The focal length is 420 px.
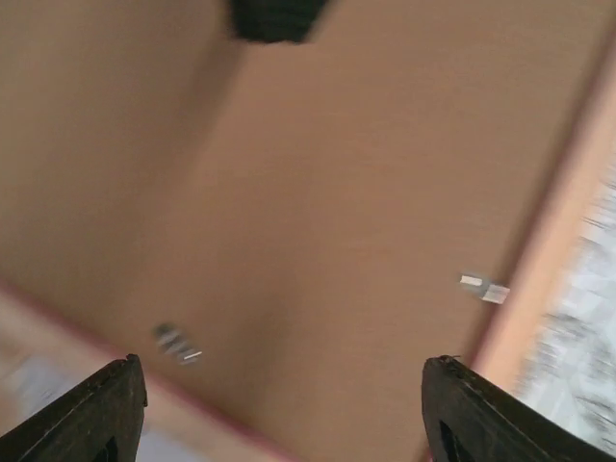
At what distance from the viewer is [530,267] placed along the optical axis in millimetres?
191

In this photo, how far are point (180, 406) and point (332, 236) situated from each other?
10.5 centimetres

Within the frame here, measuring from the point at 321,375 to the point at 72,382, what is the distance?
0.406ft

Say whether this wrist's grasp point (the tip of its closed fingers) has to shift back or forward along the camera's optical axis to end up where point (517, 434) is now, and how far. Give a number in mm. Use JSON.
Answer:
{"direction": "back", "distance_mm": 34}

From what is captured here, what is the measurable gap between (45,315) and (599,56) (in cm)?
28.7

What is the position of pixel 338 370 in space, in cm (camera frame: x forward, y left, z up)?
(18.8, -1.3, -6.2)

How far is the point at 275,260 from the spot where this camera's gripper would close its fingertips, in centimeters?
9.7

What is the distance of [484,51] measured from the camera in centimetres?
19.1

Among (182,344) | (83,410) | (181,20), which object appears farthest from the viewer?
(181,20)

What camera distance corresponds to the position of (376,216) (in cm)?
19.2

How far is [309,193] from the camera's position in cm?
19.4

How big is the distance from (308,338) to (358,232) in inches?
2.07

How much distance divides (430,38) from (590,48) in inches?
2.85

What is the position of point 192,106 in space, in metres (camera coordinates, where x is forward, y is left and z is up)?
(0.202, 0.058, 0.062)

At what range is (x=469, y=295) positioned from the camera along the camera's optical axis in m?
0.190

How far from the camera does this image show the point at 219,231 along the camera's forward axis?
19.3 centimetres

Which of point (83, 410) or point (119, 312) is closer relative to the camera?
point (83, 410)

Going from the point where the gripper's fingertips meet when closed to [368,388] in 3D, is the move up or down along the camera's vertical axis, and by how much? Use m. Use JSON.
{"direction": "down", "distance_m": 0.036}

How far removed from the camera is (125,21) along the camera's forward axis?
215 millimetres

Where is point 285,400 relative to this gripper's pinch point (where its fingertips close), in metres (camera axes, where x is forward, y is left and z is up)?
(0.092, 0.004, -0.042)

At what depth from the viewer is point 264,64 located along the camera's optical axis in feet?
0.655

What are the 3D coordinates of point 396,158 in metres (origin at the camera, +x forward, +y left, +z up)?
(0.191, -0.039, 0.033)

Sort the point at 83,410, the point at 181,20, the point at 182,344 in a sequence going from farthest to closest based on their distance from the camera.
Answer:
1. the point at 181,20
2. the point at 182,344
3. the point at 83,410

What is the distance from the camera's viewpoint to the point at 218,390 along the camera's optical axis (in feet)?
0.608

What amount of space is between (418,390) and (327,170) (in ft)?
0.346

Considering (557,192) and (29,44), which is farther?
(29,44)

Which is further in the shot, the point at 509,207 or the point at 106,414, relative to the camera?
the point at 509,207
